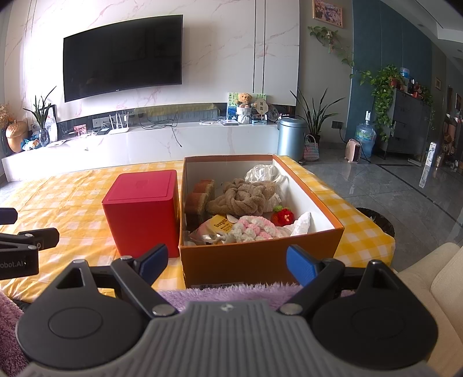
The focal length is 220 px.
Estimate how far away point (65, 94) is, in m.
1.51
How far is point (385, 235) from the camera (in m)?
0.41
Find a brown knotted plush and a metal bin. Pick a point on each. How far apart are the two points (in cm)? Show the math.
Brown knotted plush: at (243, 197), depth ≈ 40.8 cm
Metal bin: at (290, 139), depth ≈ 181.8 cm
Gap in the image plane ≈ 72.1 cm
Depth gap = 181.8 - 40.8 = 141.0 cm
Straight-line distance = √(gap in the image plane² + depth gap²) = √(72.1² + 141.0²) = 158.4 cm
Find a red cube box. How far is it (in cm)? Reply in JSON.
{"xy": [143, 211], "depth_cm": 31.2}
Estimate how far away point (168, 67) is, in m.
1.64
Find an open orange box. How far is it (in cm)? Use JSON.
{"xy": [255, 261], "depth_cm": 25.0}
